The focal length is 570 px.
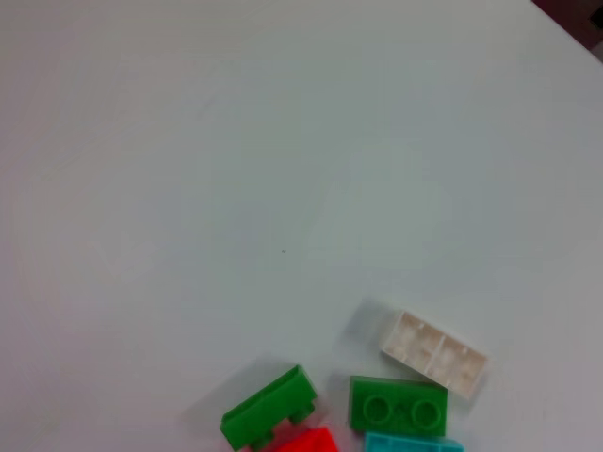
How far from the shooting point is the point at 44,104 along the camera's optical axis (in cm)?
20.5

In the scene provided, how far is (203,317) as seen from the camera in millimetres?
200

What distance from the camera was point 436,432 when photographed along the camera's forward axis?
18.7 centimetres

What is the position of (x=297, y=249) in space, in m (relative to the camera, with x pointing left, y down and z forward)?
(-0.001, 0.007, 0.202)

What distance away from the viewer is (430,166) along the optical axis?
20.5cm

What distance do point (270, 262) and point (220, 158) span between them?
4.1 cm

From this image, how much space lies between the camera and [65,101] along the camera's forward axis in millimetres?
205

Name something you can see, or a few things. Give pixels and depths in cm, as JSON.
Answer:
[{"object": "pale block", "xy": [435, 351], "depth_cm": 18.8}]

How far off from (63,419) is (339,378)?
0.095 meters

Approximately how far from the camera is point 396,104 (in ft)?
0.678

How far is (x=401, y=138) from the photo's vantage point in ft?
0.675

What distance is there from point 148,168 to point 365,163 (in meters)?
0.077

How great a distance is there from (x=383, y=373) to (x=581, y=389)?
68 mm

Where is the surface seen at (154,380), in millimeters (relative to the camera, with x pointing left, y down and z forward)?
(48, 52, 198)

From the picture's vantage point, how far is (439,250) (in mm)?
202
